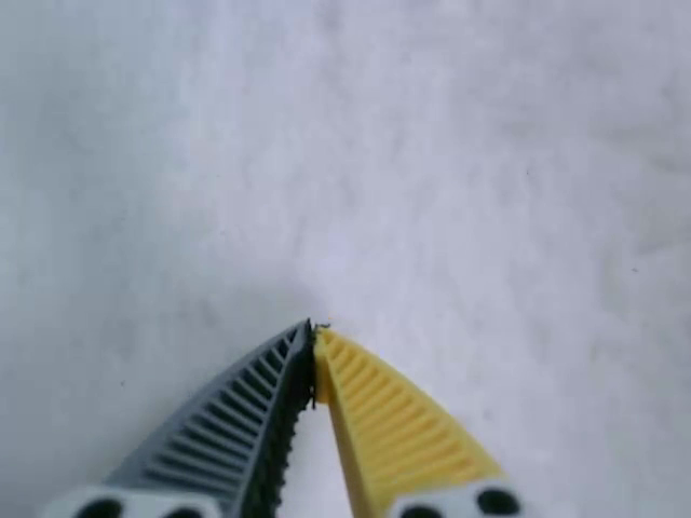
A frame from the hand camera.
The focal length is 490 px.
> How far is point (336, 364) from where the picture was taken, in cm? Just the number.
11.1
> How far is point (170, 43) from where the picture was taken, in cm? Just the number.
15.5
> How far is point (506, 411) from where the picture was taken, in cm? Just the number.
13.6
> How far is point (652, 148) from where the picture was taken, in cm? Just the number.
14.4
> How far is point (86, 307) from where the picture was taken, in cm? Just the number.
14.5
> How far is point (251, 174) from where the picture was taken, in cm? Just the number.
14.8
